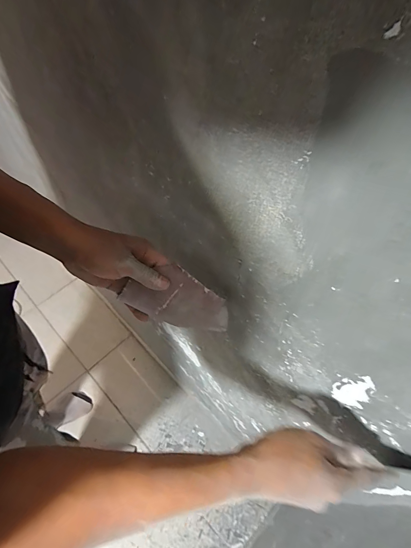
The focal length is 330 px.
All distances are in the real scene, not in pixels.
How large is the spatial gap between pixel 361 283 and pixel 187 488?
226mm

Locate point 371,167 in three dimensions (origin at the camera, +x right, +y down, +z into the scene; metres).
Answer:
(0.093, -0.060, 0.183)

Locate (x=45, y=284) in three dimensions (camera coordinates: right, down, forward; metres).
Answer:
(-0.707, 0.048, 1.444)

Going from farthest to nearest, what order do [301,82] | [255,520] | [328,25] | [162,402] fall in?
[162,402]
[255,520]
[301,82]
[328,25]

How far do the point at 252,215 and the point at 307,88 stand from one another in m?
0.121

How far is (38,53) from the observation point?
1.381 feet

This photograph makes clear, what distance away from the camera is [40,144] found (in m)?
0.653

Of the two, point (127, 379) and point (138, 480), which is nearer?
point (138, 480)

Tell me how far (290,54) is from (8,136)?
85.7cm

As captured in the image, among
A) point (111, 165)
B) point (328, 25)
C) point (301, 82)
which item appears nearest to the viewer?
point (328, 25)

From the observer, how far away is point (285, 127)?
21.2 centimetres

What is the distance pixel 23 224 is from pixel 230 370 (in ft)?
1.460

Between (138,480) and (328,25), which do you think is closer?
(328,25)

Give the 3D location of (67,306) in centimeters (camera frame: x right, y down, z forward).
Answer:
(-60.6, 14.2, 143.9)

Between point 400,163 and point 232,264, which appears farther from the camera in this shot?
point 232,264

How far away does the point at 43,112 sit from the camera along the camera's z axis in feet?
1.764

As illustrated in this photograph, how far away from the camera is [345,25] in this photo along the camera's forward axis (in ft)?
0.508

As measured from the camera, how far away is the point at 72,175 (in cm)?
61.3

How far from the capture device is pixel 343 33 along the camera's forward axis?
6.20 inches

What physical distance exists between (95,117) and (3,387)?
14.98 inches

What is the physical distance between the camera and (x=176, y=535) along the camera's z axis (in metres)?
1.039

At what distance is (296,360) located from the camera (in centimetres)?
40.0

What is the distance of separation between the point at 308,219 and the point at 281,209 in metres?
0.026
